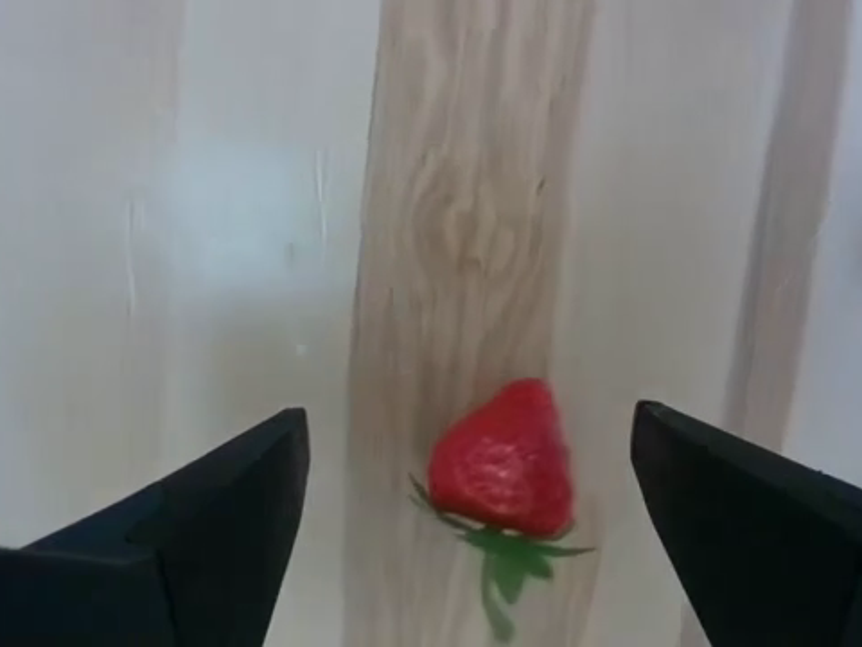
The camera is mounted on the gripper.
Which way, up or down in the wrist camera picture, should the jaws move so they point straight at the red strawberry at pixel (x=501, y=457)?
Answer:
down
How far left or right of the fingertips is the red strawberry at pixel (x=501, y=457)? In mm, please. No need to be exact.
Answer:
right by 8
how far do the fingers have to go forward to get to the red strawberry at pixel (x=501, y=457)
In mm, please. No need to be exact.
Answer:
8
